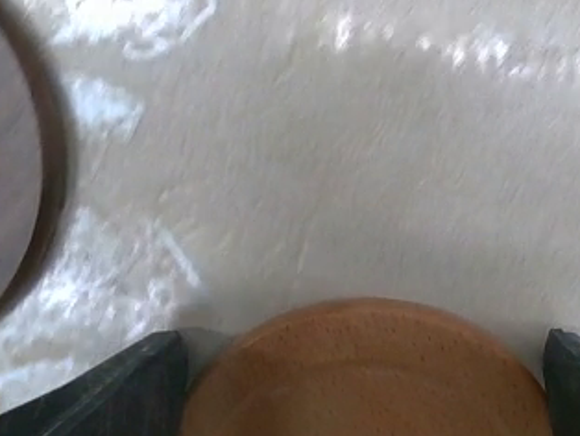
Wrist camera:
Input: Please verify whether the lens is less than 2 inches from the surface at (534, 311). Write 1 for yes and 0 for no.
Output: 0
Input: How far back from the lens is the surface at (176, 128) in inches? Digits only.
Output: 5.8
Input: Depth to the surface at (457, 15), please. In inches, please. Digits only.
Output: 5.4
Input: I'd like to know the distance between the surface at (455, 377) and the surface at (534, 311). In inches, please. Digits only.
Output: 0.9
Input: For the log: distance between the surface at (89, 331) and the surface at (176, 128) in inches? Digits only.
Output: 1.8
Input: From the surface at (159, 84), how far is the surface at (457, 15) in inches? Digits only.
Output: 2.3
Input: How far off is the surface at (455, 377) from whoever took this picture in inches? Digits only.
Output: 5.5
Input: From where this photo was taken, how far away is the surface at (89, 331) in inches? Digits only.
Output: 6.2
